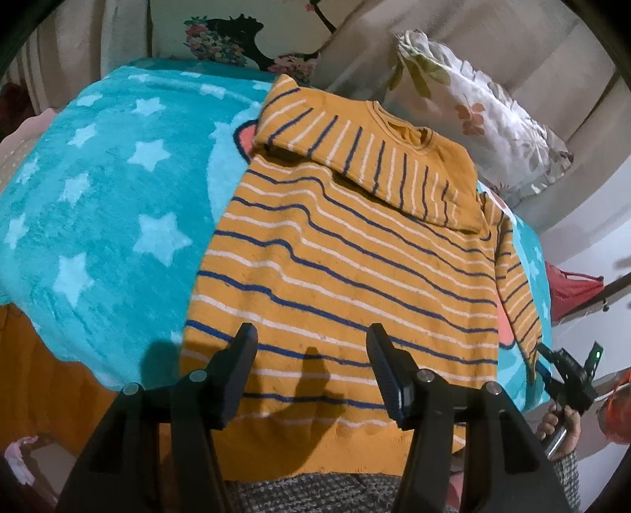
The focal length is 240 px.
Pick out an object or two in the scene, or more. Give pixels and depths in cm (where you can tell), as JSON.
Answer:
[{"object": "turquoise star-print blanket", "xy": [99, 190]}, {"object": "mustard-yellow sweater", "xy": [347, 253], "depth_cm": 24.4}, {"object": "floral-print pillow", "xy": [485, 115], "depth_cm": 30.2}]

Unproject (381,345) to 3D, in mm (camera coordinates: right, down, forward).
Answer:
(28, 32, 92)

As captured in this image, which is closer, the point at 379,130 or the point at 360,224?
the point at 360,224

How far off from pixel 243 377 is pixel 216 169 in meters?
0.225

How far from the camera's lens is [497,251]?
1.107 feet

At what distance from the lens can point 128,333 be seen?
5.92 inches

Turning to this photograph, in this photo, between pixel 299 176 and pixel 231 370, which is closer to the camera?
pixel 231 370

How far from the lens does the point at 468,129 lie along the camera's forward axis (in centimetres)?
34.4

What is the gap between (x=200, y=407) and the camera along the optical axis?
0.056 metres

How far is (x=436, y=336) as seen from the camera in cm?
24.2

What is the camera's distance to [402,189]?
29.5cm

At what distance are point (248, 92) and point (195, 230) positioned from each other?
0.261m

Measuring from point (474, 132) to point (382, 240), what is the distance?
33.9 cm

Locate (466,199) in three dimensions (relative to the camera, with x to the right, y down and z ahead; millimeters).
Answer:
(254, -109, 333)

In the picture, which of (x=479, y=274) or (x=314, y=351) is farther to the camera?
(x=479, y=274)

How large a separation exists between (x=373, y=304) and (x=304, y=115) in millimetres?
247

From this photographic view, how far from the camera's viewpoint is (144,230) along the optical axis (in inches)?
7.30

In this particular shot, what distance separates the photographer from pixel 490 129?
1.051 feet
